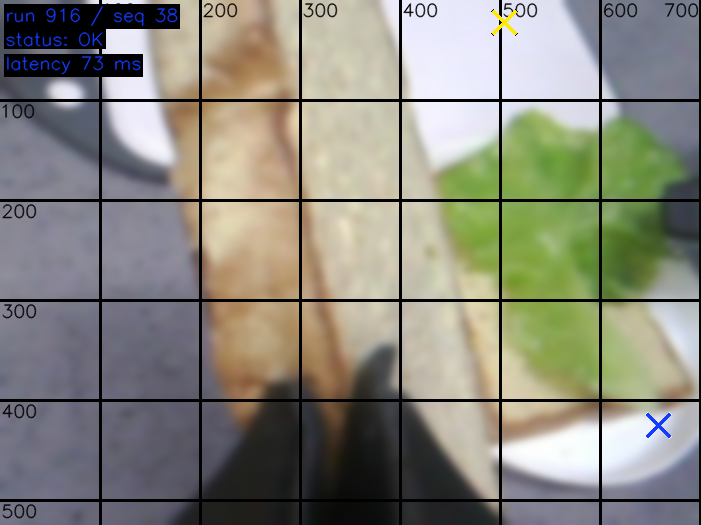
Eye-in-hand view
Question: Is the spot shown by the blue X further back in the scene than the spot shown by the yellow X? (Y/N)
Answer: N.

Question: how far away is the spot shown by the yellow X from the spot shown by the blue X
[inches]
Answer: About 10.3in.

